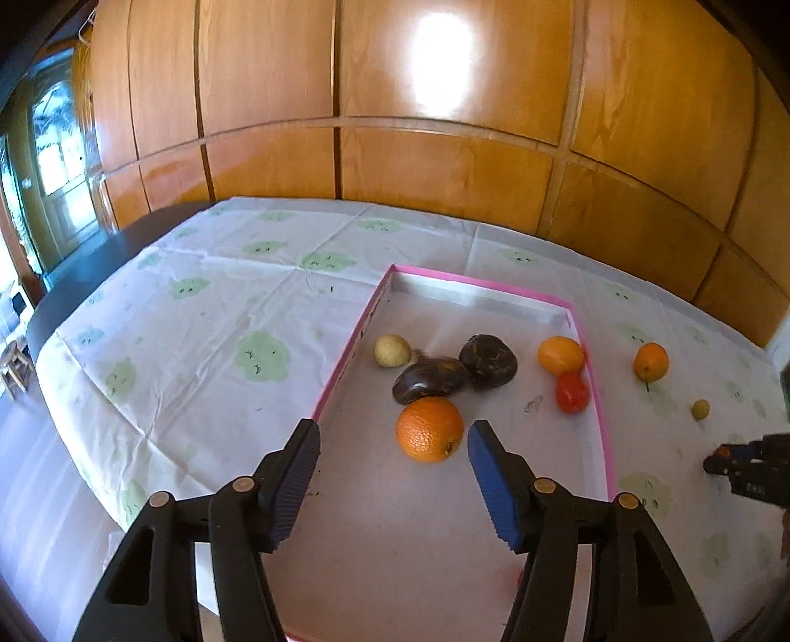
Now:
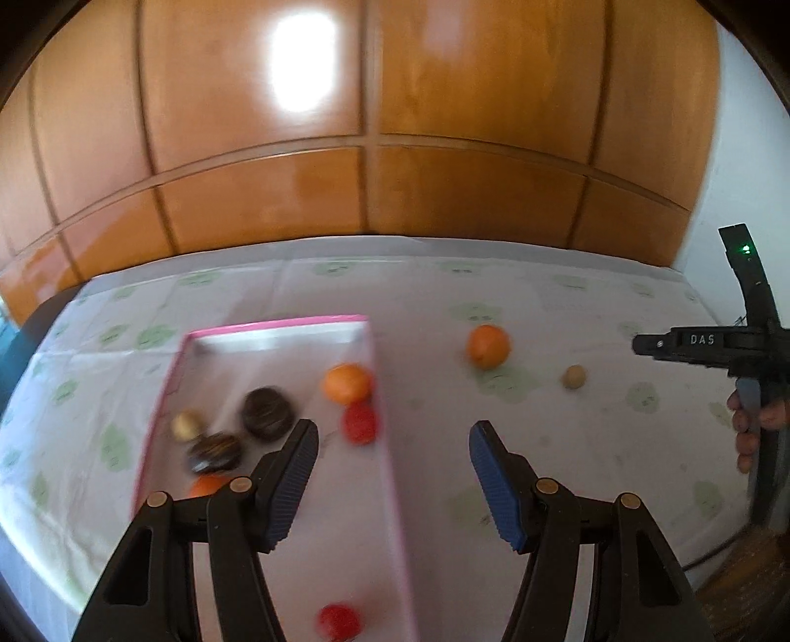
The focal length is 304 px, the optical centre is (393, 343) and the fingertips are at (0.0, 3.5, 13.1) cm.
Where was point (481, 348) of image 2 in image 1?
[649, 361]
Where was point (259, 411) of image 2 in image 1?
[486, 354]
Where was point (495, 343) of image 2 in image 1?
[660, 360]
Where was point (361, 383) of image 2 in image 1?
[577, 358]
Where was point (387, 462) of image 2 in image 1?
[597, 431]
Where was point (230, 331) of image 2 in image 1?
[441, 276]
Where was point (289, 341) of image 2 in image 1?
[493, 305]
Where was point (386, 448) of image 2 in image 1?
[597, 418]
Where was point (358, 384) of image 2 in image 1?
[575, 358]
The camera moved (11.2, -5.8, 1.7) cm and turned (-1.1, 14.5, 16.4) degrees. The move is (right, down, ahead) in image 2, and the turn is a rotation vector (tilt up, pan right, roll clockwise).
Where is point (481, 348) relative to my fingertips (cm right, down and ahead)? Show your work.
Match in image 1: (649, 361)
Lens distortion: too large to triangulate
Depth by eye ≈ 27.1 cm
Right of the camera ≈ 8.1 cm
Down from the camera ≈ 0.4 cm
From the fingertips = (right, down, depth) - fingertips = (8.1, 0.4, 27.1) - (0.0, 3.5, 13.1) = (8.1, -3.1, 14.0) cm
Between the fingers? no
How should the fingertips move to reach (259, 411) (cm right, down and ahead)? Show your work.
Match in image 1: (486, 354)
Lens distortion: too large to triangulate
Depth by eye ≈ 20.5 cm
Right of the camera ≈ -9.9 cm
Down from the camera ≈ 5.0 cm
From the fingertips = (right, down, depth) - fingertips = (-9.9, 5.0, 20.5) - (0.0, 3.5, 13.1) = (-9.9, 1.5, 7.4) cm
Between the fingers? no
